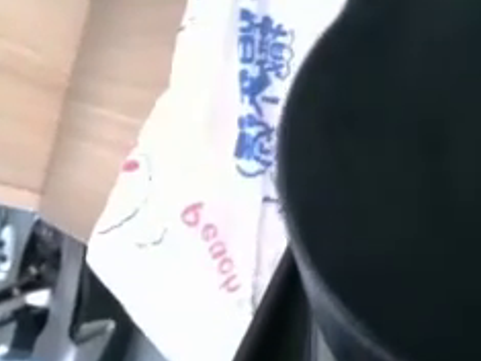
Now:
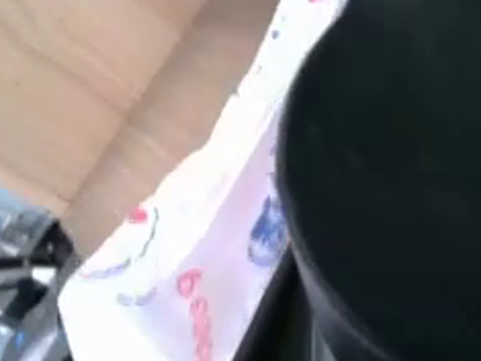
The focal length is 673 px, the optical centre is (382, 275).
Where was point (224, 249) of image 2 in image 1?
[217, 174]
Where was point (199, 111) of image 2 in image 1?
[136, 67]
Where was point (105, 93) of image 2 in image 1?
[37, 77]
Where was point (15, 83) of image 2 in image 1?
out of view
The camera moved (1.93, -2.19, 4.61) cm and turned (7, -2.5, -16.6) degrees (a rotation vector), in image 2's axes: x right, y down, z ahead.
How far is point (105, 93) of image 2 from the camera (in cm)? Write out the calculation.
Match in image 1: (37, 77)
Lens distortion: small
Without the rotation = (37, 77) rotated by (-7, 2.5, 16.6) degrees = (139, 85)
Parallax in x = 139 - 105 = 34 px
Pixels from centre = 139 - 382 = -243 px
Depth = (focal length * move right - pixels from centre * move ahead) / parallax = (673 * 1.93 - (-243) * 4.61) / 34 = (1298.89 - (-1120.23)) / 34 = 2419.12 / 34 = 71.2 cm
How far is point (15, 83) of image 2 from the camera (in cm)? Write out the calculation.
Match in image 1: out of view, so can't triangulate
Estimated depth ~ 67.0 cm
